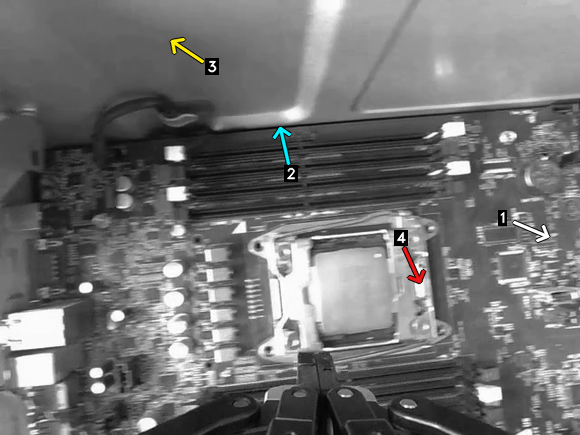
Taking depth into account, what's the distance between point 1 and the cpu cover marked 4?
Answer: 8.1 centimeters
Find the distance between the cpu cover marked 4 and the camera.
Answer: 19.0 centimeters
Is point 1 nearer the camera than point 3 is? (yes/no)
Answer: no
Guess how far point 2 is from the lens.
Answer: 19.8 centimeters
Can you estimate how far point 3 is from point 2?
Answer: 8.7 centimeters
